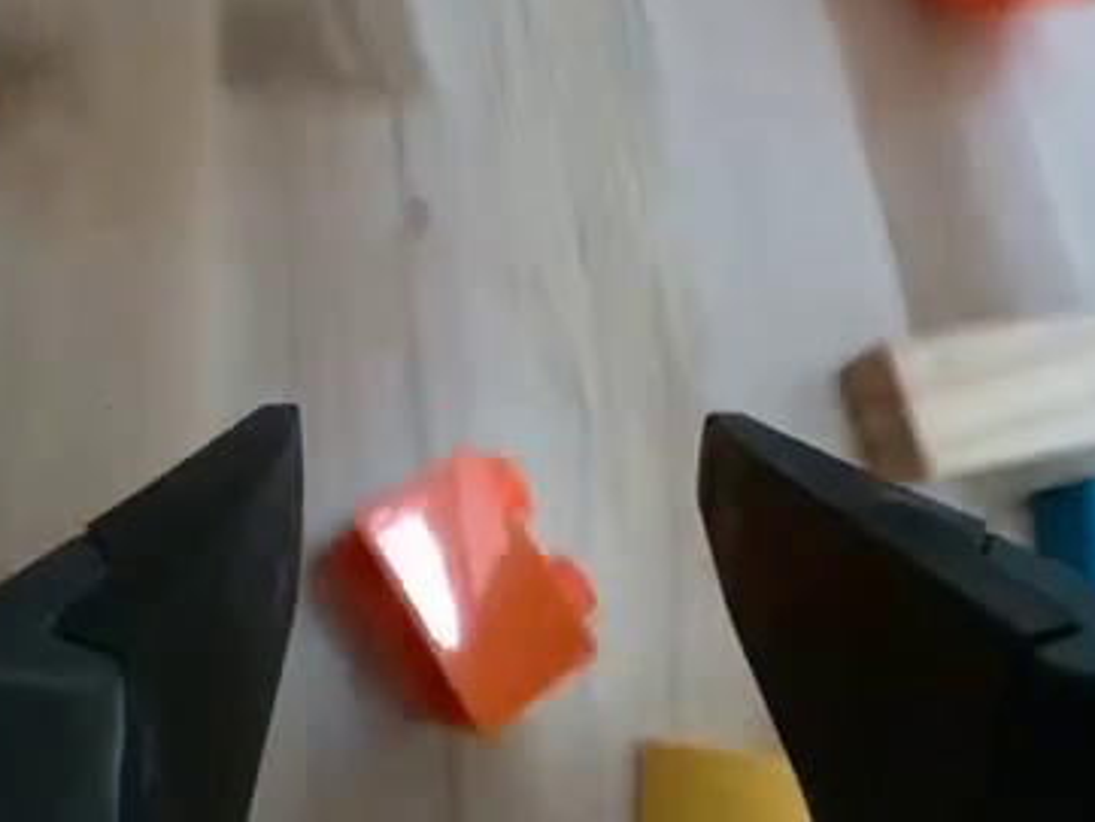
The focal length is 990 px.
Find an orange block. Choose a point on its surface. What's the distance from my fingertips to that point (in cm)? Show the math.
Where the fingertips would meet: pixel (511, 448), depth ≈ 10.9 cm
Orange block: pixel (468, 608), depth ≈ 13.9 cm
Ahead = object depth - fingertip depth = 13.9 - 10.9 = 3.0 cm
Right of the fingertips ≈ -0.3 cm
Down from the fingertips ≈ 2.8 cm
Distance = √(ahead² + right² + down²) = √(3.0² + (-0.3)² + 2.8²) = 4.1 cm
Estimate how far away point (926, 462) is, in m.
0.168
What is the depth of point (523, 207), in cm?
18.5
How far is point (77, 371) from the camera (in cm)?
15.8
